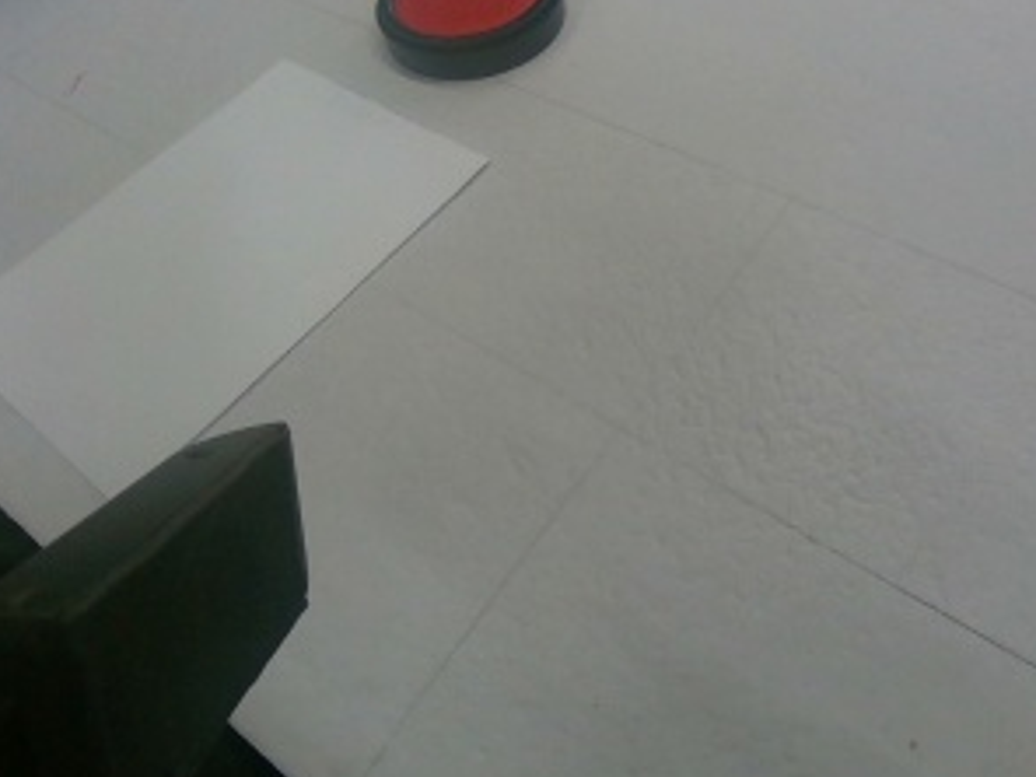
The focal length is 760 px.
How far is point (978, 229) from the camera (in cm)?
21.7
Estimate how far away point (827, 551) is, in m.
0.176
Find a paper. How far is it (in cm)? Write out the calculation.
Position in the image: (145, 316)
Endpoints: (26, 411), (404, 122)
Size in the image = sqrt((404 - 26)^2 + (411 - 122)^2) = 476 px
Actual size: about 14.6 cm
Depth = focal length * actual size / size in the image = 760 * 14.6 / 476 = 23.3 cm
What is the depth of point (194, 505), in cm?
7.1
